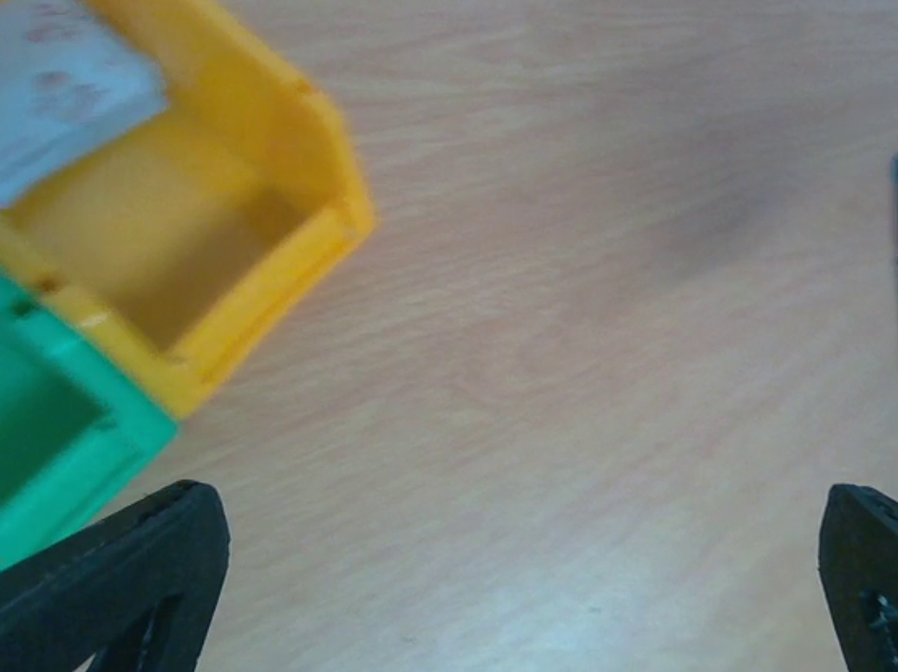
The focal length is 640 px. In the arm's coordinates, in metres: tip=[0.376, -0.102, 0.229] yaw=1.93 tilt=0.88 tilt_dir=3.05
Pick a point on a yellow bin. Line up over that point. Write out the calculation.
Yellow bin: at (172, 243)
Spot straight below the gripper: (288, 503)
Gap right in the image: about -0.064 m
Gap up in the image: about 0.109 m
Image right, in the arm's axes = (cos(yaw), sin(yaw)) = (cos(1.93), sin(1.93)) = (-0.352, 0.936)
Image up, in the arm's axes = (-sin(yaw), cos(yaw)) = (-0.936, -0.352)
Move = gap right * image right + gap up * image up = -0.064 * (-0.352, 0.936) + 0.109 * (-0.936, -0.352) = (-0.079, -0.098) m
Goal = tip + move = (0.376, -0.102) + (-0.079, -0.098) = (0.297, -0.200) m
Length of the move = sqrt((-0.079)^2 + (-0.098)^2) = 0.126 m
Lined up before moving (within 0.02 m)? 0.126 >= 0.02, so no
